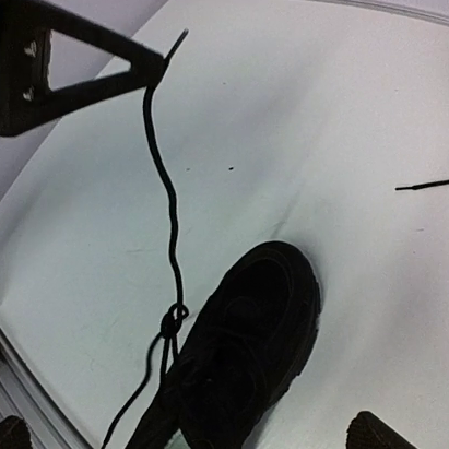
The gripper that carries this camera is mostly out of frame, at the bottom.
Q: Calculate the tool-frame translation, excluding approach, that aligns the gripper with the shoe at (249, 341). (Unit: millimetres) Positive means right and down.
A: [+43, +95]
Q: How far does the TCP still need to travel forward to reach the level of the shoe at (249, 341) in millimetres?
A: 151
